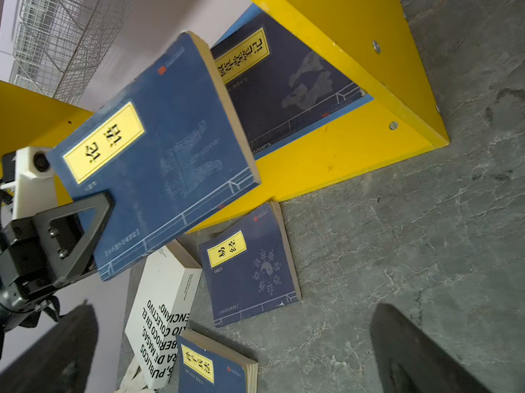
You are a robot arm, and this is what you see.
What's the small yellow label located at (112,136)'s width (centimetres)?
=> 3.1 centimetres
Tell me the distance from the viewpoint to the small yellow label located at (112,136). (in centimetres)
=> 26.2 centimetres
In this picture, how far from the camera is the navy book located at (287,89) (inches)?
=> 10.7 inches
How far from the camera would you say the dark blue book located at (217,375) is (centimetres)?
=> 44.2 centimetres
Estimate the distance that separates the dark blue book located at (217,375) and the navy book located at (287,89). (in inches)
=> 16.1 inches
